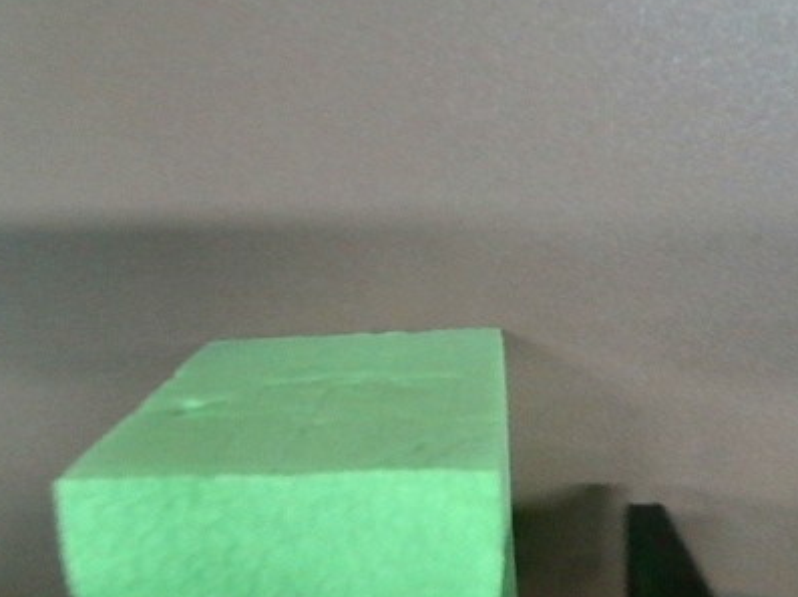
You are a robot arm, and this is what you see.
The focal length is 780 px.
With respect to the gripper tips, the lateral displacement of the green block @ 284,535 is 1.3 centimetres left.
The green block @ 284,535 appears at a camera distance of 10.3 centimetres.
